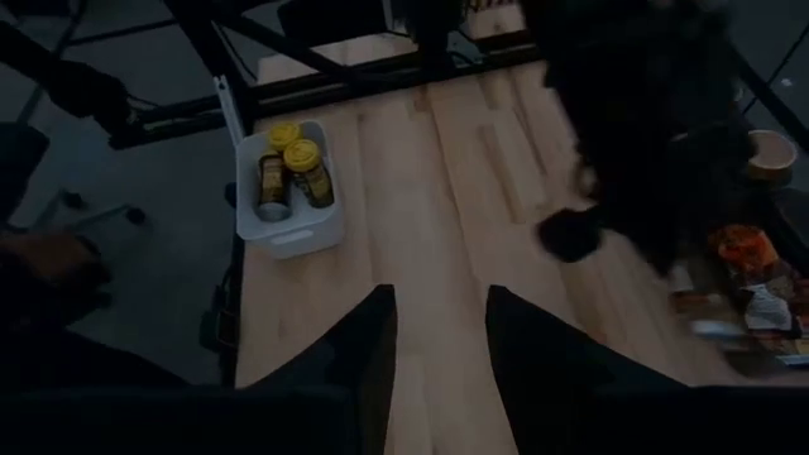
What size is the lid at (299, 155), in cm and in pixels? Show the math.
Actual size ≈ 4.8 cm
Edge pixels: (285, 155), (319, 155)
Apparent size = 319 − 285 = 34 px
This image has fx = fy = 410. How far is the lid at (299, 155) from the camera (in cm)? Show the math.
Distance from the camera = focal length × actual size / apparent size = 410 × 4.8 / 34 = 57.9 cm
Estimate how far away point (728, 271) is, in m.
0.485
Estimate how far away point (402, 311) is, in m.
0.554
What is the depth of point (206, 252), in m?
1.689
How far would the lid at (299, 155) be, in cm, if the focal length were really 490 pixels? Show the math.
Distance from the camera = focal length × actual size / apparent size = 490 × 4.8 / 34 = 69.2 cm
